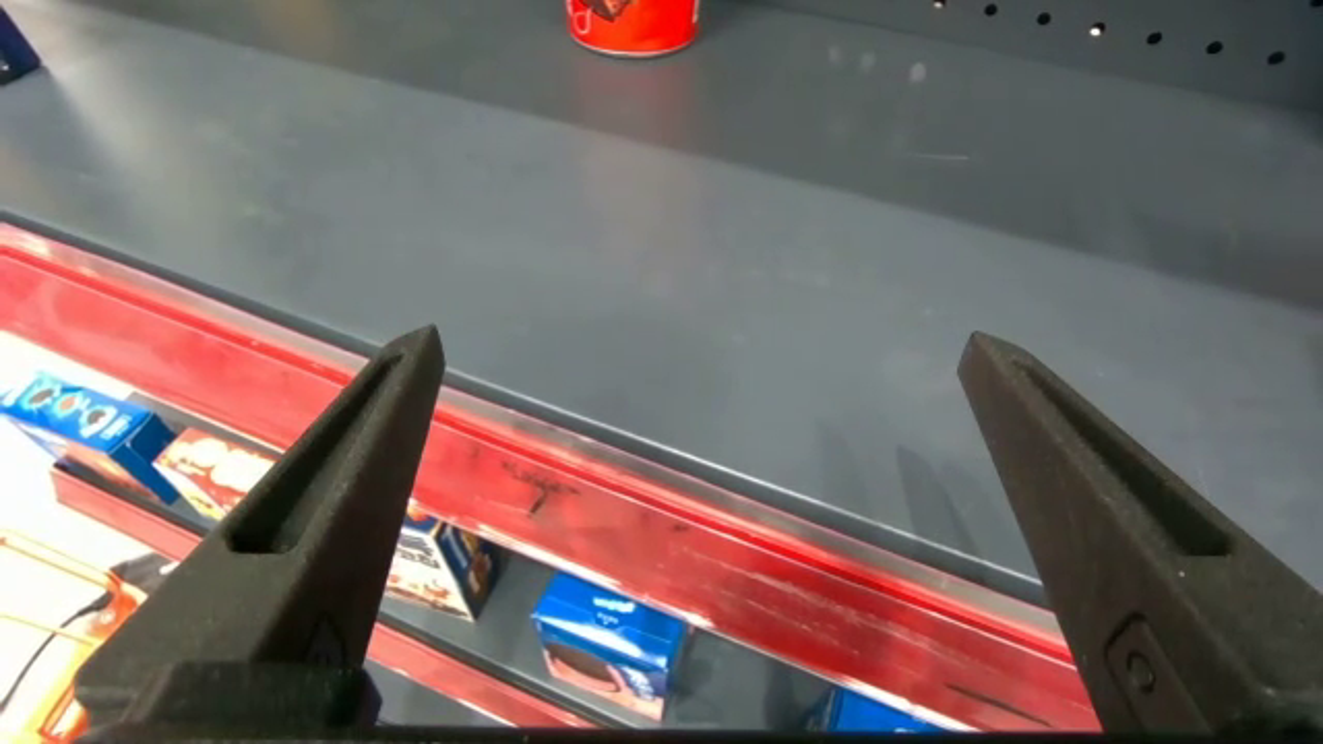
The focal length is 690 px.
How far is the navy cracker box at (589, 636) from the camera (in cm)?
41.8
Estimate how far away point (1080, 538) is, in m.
0.087
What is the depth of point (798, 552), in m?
0.159
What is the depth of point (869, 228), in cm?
23.0
